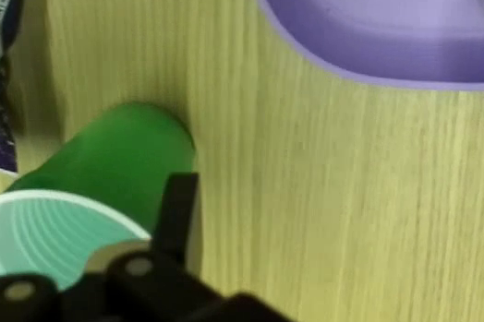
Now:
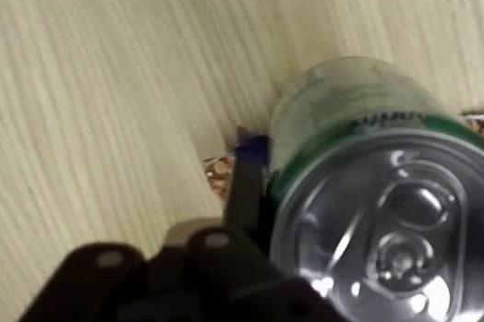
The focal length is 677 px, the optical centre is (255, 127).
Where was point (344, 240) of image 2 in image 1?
out of view
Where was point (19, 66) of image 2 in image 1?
out of view
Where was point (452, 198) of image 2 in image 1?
out of view
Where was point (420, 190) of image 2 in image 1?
out of view
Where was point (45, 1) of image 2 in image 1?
out of view
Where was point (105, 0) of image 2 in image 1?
out of view
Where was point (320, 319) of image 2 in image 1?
on the gripper
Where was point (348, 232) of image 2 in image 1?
out of view
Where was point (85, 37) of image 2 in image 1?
out of view
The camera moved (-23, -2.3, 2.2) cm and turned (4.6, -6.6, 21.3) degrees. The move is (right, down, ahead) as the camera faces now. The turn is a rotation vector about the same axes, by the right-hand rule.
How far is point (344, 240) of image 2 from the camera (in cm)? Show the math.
Same point in image 1: out of view, so can't triangulate
Depth ≈ 13.9 cm
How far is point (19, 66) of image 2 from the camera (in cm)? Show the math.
Same point in image 1: out of view, so can't triangulate
Depth ≈ 30.6 cm
